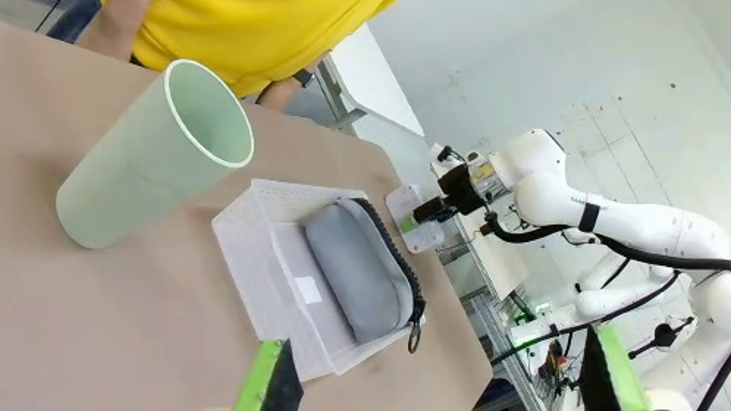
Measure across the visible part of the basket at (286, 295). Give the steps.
True size ~ 22.0 cm
Edge pixels: (280, 182), (340, 372)
Apparent size = sqrt((340 - 280)**2 + (372 - 182)**2) = 199 px
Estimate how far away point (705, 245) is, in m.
0.77
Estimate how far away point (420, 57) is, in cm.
328.6
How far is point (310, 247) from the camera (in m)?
0.70
